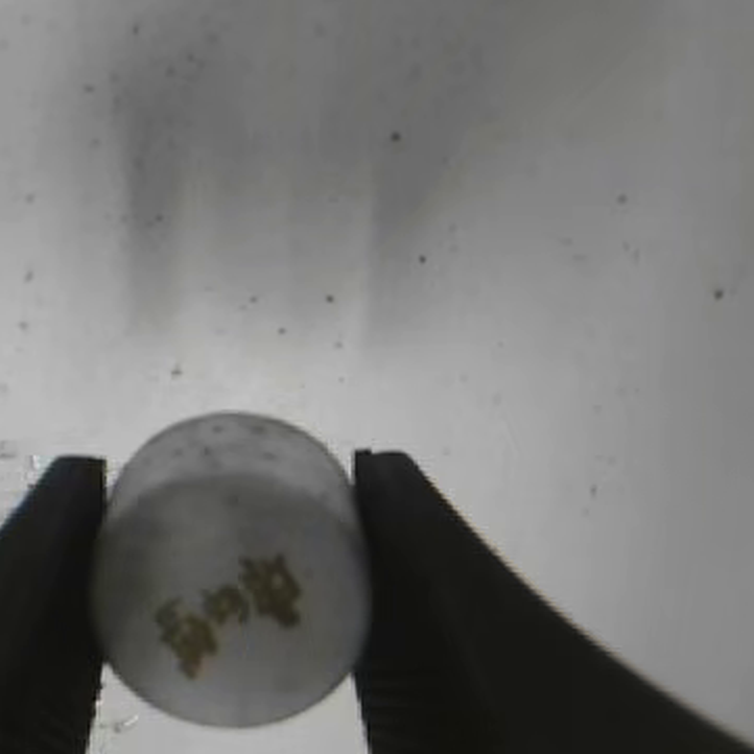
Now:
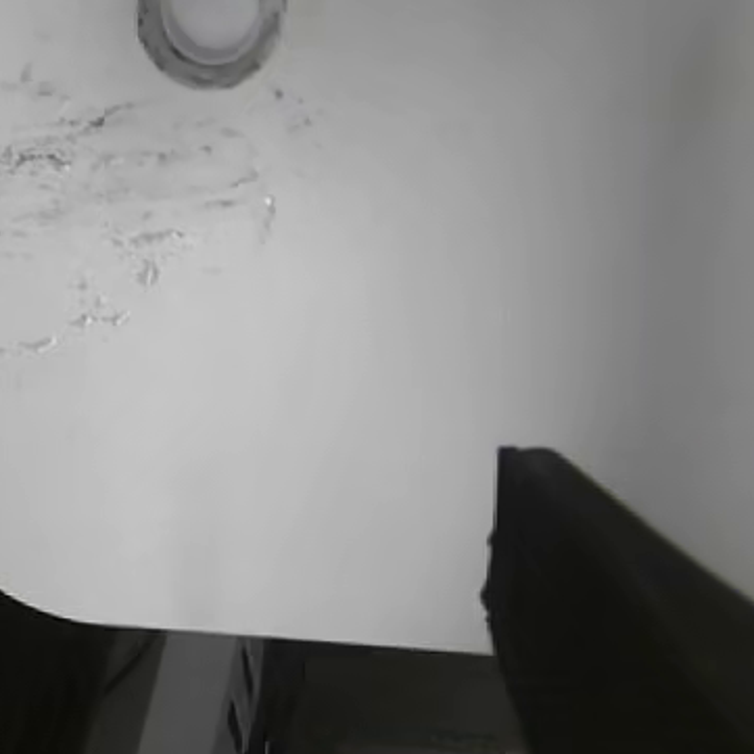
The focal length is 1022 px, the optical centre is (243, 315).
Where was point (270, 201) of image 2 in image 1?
hidden
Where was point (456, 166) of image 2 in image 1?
[599, 540]
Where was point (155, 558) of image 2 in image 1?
out of view
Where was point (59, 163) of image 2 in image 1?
hidden
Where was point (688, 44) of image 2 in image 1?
out of view
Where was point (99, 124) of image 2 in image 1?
hidden
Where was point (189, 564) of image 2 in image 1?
out of view
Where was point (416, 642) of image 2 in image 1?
out of view
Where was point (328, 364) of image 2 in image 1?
out of view
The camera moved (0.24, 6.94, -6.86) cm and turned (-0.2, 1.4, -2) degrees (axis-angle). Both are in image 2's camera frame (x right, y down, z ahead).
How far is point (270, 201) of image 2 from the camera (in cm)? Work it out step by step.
Match in image 1: hidden, so can't triangulate
Depth by eye ≈ 23.5 cm
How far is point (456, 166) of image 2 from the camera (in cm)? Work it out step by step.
Match in image 1: (599, 540)
Lens distortion: small
Without the rotation = (599, 540) rotated by (0.2, -1.4, 2) degrees = (563, 546)
Shift in y = 546 − 166 = 380 px
Pixels from centre = 546 − 315 = 231 px
Depth = (focal length × move down − pixels from centre × move ahead) / shift = (1022 × 6.94 − 231 × (-6.86)) / 380 = (7092.68 − (-1584.66)) / 380 = 8677.34 / 380 = 22.8 cm
